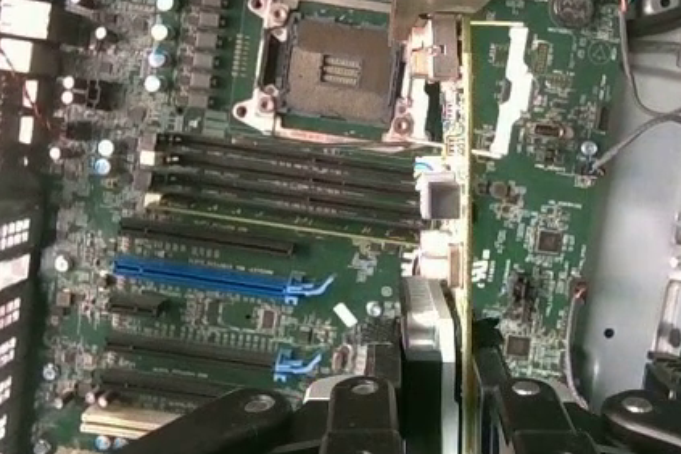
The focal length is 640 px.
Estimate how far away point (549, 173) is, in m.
0.333
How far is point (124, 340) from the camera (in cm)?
33.0
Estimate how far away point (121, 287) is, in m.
0.331
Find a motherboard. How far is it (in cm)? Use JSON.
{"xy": [261, 163], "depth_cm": 32.6}
